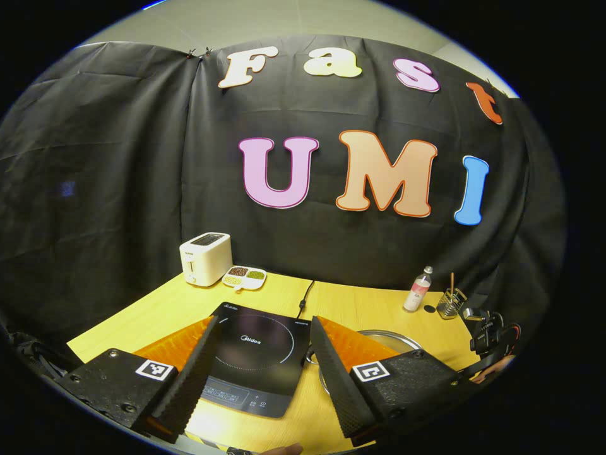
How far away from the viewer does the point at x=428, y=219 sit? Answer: 63.5 centimeters
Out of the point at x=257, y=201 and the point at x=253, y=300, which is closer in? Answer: the point at x=253, y=300
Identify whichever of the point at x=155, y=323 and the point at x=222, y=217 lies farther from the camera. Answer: the point at x=222, y=217
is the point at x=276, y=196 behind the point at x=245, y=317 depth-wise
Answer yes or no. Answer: yes
